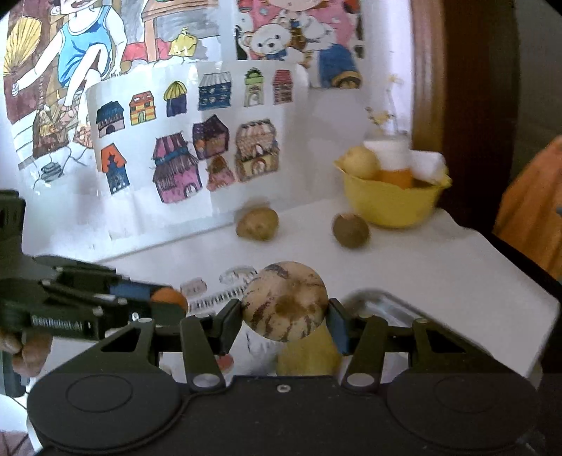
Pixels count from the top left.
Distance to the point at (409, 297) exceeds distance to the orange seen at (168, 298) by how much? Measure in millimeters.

approx. 122 millimeters

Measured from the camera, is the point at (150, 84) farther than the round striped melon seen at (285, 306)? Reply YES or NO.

YES

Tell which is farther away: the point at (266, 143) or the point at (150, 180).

the point at (266, 143)

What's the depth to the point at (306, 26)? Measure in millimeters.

approx. 338 millimeters

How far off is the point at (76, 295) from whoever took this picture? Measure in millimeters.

approx. 119 millimeters

